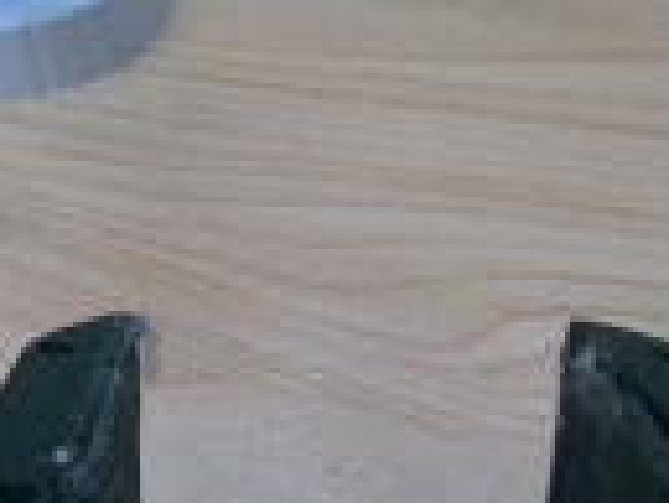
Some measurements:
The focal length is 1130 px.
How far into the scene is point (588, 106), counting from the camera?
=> 8.2 inches
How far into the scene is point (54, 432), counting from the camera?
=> 3.2 inches
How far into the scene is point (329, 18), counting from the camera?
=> 9.0 inches
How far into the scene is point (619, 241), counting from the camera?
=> 7.3 inches
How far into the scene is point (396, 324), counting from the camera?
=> 6.8 inches
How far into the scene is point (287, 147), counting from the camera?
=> 7.9 inches
